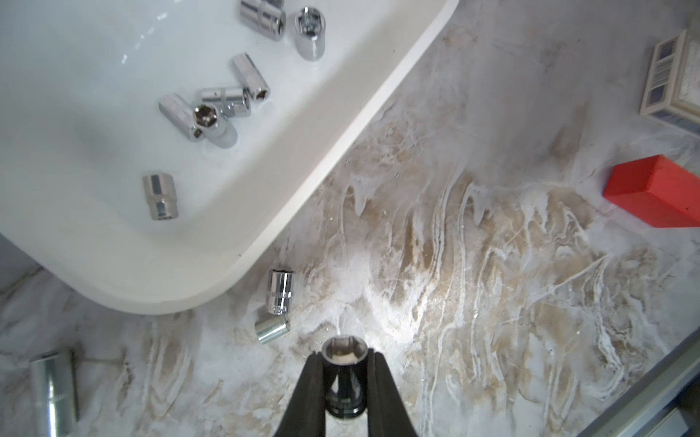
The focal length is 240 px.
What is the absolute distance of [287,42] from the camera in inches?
6.77

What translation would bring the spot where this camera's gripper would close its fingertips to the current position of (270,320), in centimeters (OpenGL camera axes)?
(-5.0, -0.8, -6.8)

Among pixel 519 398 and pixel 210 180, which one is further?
pixel 519 398

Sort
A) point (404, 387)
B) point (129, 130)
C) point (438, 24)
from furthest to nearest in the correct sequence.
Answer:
point (404, 387)
point (129, 130)
point (438, 24)

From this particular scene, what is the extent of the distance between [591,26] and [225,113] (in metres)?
0.296

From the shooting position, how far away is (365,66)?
177 millimetres

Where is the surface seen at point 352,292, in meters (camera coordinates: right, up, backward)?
(0.004, -0.045, -0.180)

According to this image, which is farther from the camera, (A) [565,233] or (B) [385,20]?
(A) [565,233]

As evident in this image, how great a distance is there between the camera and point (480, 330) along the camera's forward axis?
19.2cm

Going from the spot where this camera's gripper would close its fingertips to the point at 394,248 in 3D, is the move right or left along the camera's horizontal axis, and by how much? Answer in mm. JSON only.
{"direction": "right", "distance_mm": 36}

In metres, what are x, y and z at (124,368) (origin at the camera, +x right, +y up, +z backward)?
(-0.148, -0.088, -0.163)

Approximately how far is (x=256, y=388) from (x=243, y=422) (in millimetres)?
24

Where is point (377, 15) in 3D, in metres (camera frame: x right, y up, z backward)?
(0.023, 0.144, -0.178)

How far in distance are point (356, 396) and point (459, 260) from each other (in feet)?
0.483

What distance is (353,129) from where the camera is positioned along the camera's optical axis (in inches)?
4.50

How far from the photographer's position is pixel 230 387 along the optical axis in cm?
17.1

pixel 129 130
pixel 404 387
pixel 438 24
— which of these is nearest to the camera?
pixel 438 24

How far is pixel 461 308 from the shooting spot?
19.0 centimetres

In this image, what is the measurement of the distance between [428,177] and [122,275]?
0.194 meters

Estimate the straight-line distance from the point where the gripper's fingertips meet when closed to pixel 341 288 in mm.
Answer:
85

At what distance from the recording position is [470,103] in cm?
19.0

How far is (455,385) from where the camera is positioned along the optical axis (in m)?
0.190

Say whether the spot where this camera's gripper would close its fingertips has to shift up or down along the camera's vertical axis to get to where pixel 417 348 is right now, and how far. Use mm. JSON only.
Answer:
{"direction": "down", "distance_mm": 36}

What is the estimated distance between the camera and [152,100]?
0.161 m

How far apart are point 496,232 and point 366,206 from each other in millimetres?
105

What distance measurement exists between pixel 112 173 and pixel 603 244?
14.57 inches
